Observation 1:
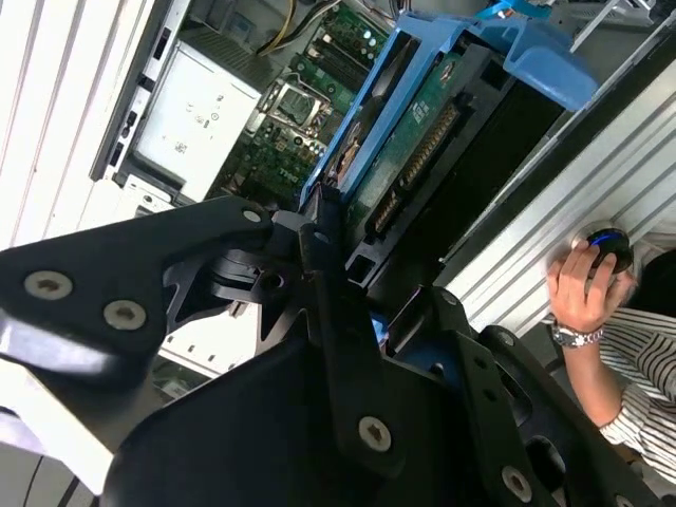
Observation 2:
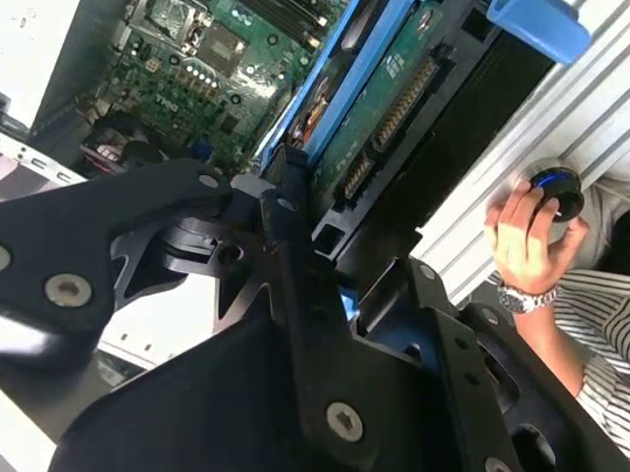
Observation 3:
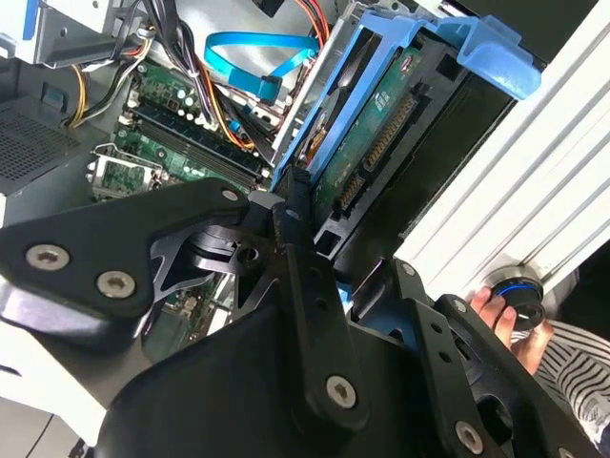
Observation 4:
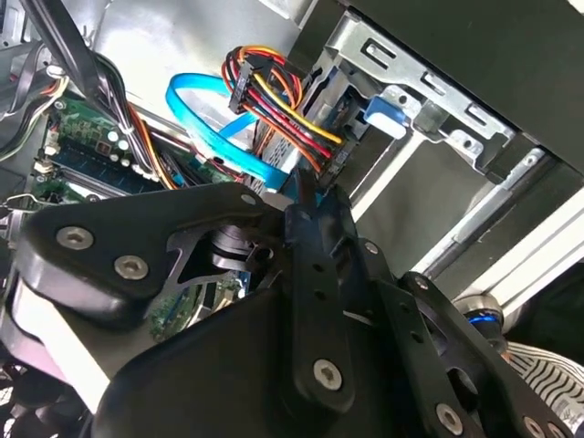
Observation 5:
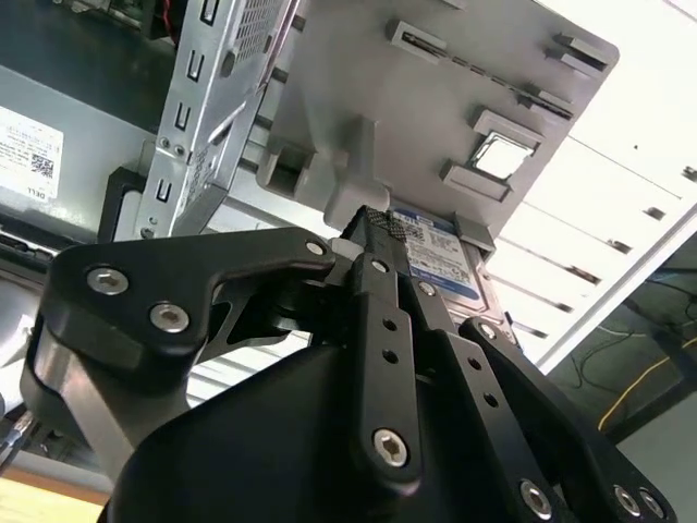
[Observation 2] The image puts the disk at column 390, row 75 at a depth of 12.7cm.
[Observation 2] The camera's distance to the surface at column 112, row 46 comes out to 45.6cm.
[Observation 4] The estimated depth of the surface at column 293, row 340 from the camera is 6.7cm.
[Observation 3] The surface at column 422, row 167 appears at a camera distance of 12.2cm.
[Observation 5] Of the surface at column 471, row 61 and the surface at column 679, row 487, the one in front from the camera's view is the surface at column 471, row 61.
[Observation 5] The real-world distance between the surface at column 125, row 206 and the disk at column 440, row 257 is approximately 20.5cm.
